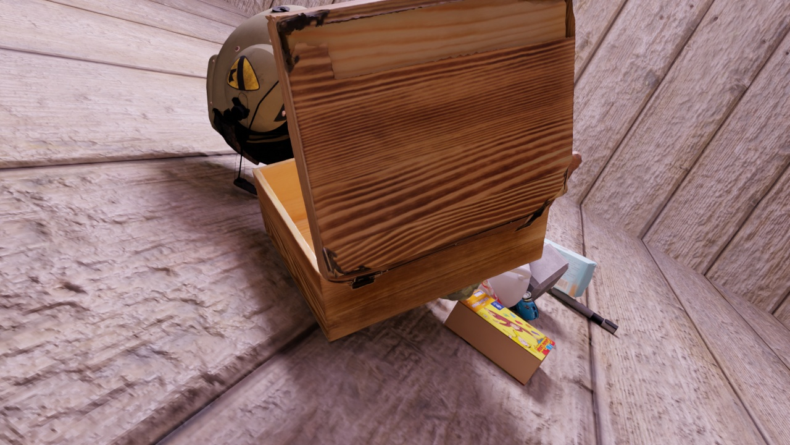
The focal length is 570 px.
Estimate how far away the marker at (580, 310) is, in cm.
110.9
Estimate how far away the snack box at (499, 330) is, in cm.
75.5
